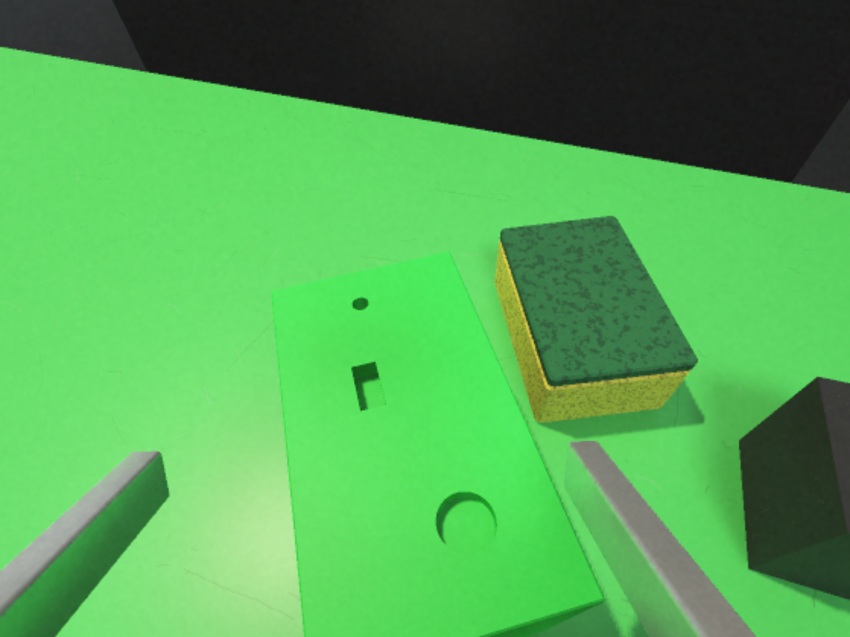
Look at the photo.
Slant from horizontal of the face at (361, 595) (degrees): 0 deg
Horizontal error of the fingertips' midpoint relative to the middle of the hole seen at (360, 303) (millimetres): 60 mm
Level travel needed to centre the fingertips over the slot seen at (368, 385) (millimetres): 29 mm
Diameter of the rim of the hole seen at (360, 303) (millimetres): 5 mm
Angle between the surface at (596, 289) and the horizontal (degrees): 0 deg
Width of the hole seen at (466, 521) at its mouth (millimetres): 14 mm
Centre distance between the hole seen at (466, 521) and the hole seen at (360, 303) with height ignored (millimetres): 74 mm
